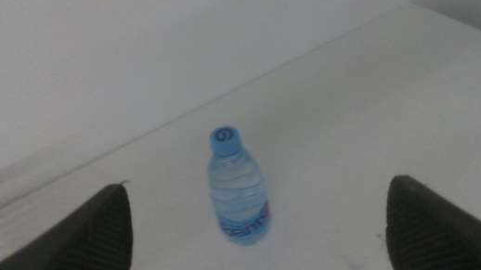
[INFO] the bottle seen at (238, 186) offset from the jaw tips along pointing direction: 27 centimetres
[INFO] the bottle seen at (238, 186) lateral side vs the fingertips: Left
